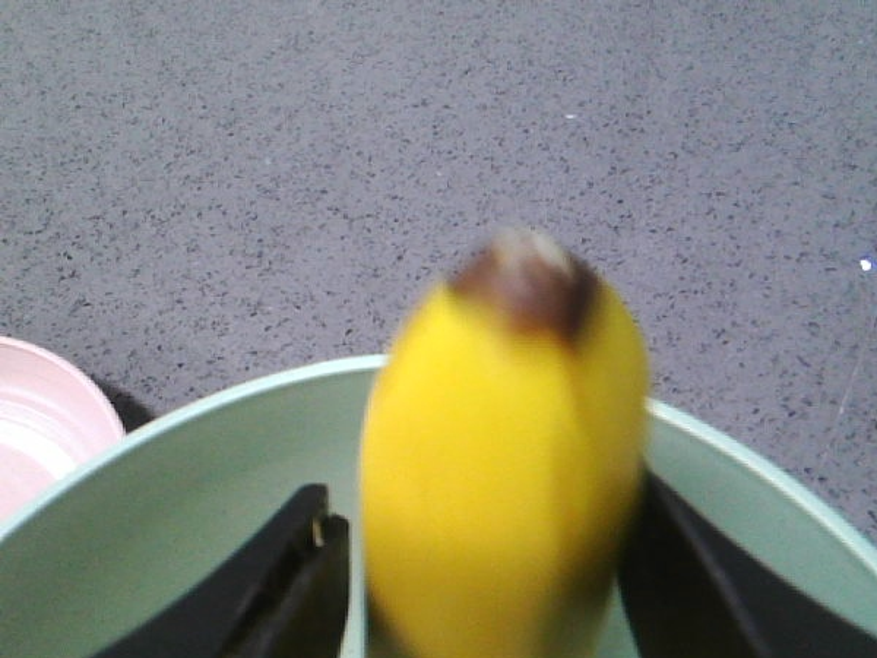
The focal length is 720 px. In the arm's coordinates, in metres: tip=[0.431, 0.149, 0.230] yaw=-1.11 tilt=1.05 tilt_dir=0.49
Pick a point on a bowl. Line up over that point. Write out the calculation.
Bowl: at (141, 522)
Where the gripper would land: (481, 531)
Gap right in the picture: about -0.076 m
Gap up in the picture: about 0.020 m
Picture right, in the arm's axes = (cos(yaw), sin(yaw)) = (cos(-1.11), sin(-1.11)) = (0.445, -0.896)
Picture up, in the arm's axes = (-sin(yaw), cos(yaw)) = (0.896, 0.445)
Move = gap right * picture right + gap up * picture up = -0.076 * (0.445, -0.896) + 0.020 * (0.896, 0.445) = (-0.016, 0.077) m
Target = tip + move = (0.431, 0.149) + (-0.016, 0.077) = (0.415, 0.226) m
Distance to move = sqrt((-0.016)^2 + 0.077^2) = 0.079 m
Lined up already (within 0.02 m)? 0.079 >= 0.02, so no
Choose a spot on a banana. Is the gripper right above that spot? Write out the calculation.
Banana: at (505, 423)
Where the gripper would land: (481, 531)
Gap right in the picture: about 0.004 m
Gap up in the picture: about 0.000 m
Picture right, in the arm's axes = (cos(yaw), sin(yaw)) = (cos(-1.11), sin(-1.11)) = (0.445, -0.896)
Picture up, in the arm's axes = (-sin(yaw), cos(yaw)) = (0.896, 0.445)
Move = gap right * picture right + gap up * picture up = 0.004 * (0.445, -0.896) + 0.000 * (0.896, 0.445) = (0.002, -0.004) m
Target = tip + move = (0.431, 0.149) + (0.002, -0.004) = (0.433, 0.145) m
Distance to move = sqrt(0.002^2 + (-0.004)^2) = 0.004 m
Lined up (within 0.02 m)? 0.004 < 0.02, so yes
